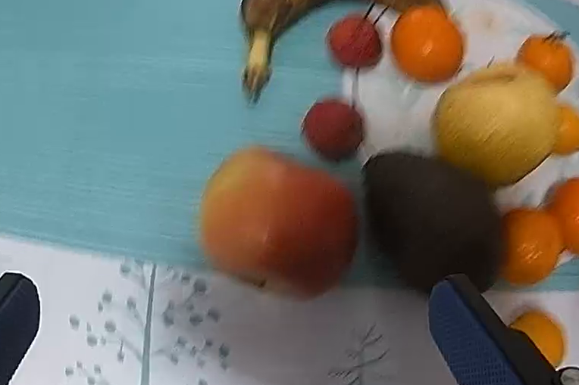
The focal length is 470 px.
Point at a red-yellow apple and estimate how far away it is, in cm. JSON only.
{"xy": [279, 222], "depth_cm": 16.7}
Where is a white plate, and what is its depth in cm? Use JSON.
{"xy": [397, 107], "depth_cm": 25.5}
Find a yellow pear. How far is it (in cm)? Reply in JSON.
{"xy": [494, 123], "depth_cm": 18.3}
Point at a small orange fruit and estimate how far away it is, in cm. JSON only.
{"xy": [427, 41], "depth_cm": 23.6}
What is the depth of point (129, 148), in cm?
25.0
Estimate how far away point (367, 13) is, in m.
0.283
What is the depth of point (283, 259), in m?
0.166
